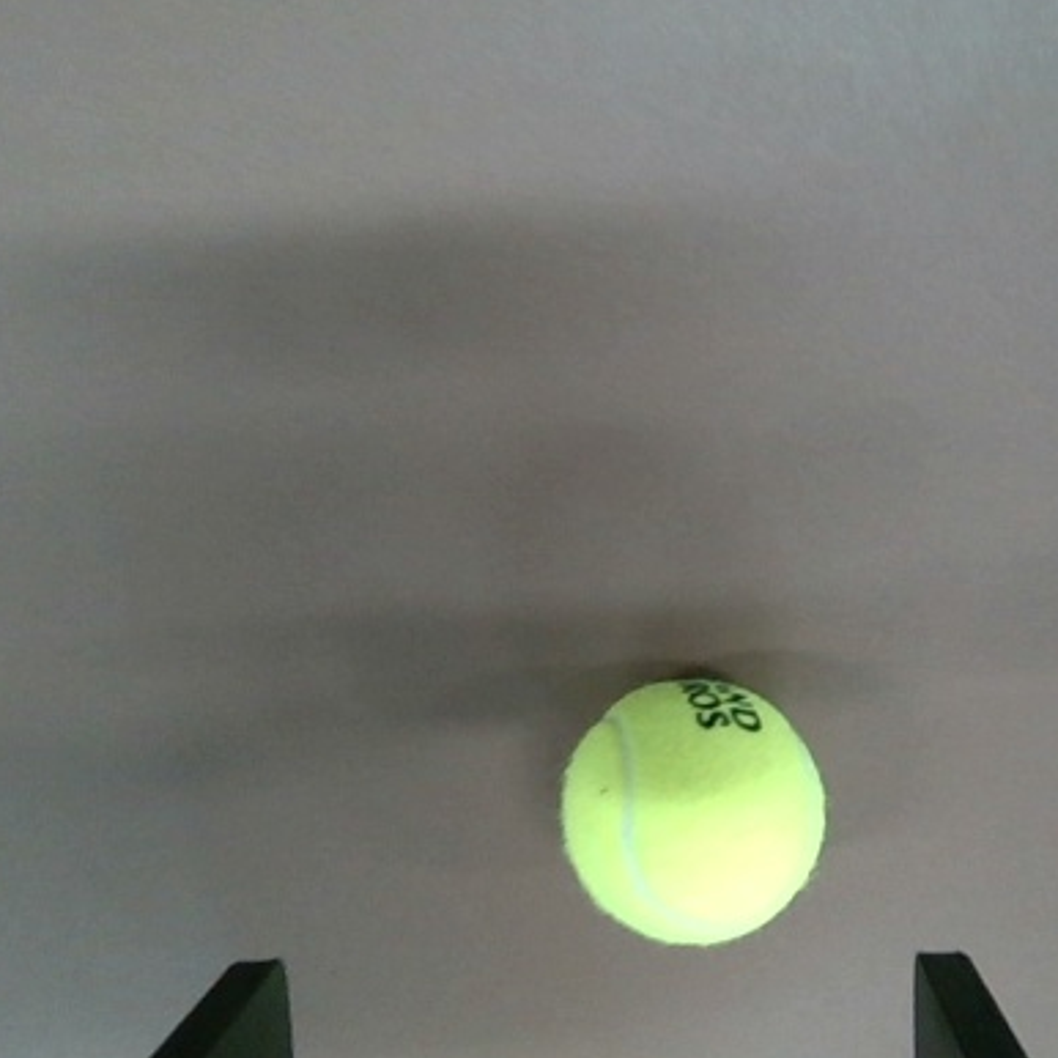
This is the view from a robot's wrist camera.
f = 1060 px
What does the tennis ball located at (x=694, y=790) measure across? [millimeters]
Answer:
I'd estimate 67 millimeters.
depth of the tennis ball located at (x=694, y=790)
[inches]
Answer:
I'd say 10.2 inches.
